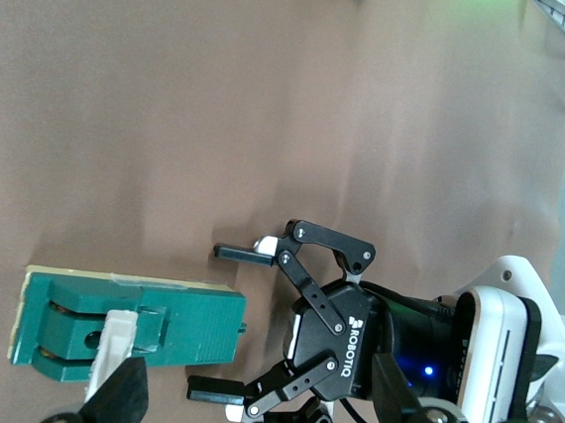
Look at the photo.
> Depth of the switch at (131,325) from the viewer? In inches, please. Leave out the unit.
6.5
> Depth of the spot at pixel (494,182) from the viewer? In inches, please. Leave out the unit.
18.3
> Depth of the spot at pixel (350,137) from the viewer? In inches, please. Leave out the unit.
12.6
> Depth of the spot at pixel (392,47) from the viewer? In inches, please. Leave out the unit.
13.2
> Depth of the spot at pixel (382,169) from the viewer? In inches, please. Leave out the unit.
13.7
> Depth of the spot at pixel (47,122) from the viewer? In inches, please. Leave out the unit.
7.8
